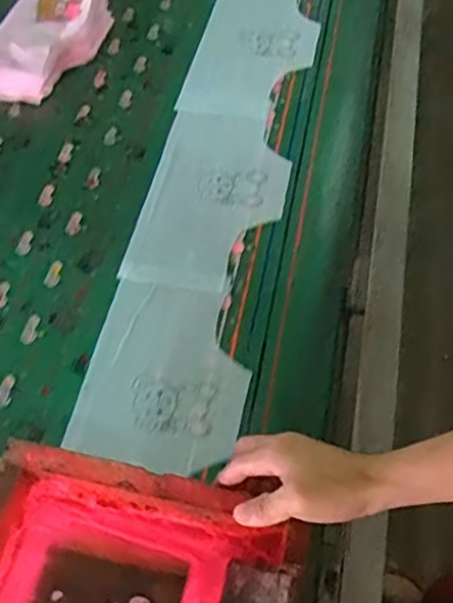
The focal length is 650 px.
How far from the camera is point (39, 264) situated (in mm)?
760

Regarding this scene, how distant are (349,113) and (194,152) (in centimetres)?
23.4

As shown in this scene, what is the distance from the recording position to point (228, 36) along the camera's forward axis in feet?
3.126

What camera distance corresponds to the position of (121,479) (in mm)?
536

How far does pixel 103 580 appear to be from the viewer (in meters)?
0.531

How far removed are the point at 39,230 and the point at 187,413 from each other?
0.305 m

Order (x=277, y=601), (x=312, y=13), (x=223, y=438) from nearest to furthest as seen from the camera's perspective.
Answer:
(x=277, y=601) < (x=223, y=438) < (x=312, y=13)

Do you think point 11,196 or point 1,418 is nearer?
point 1,418

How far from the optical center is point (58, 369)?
2.237ft

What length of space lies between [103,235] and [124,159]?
0.117 metres

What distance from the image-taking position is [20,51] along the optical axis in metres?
0.897

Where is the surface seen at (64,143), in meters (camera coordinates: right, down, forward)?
(-0.212, -0.207, 0.860)

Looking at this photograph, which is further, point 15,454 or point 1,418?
point 1,418

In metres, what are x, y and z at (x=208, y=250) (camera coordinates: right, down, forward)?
(-0.021, -0.059, 0.760)

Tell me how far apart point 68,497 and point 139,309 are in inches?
9.14

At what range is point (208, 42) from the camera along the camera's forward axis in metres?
0.947

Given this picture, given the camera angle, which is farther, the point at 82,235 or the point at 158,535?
the point at 82,235

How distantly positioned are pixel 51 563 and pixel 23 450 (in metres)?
0.097

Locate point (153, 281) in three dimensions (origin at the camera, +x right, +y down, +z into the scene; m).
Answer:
(-0.082, -0.023, 0.732)

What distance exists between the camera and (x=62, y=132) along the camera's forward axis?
0.870 metres

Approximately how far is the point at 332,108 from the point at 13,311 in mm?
508

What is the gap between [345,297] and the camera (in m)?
0.727

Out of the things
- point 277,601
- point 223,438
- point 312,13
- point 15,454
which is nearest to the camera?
point 277,601
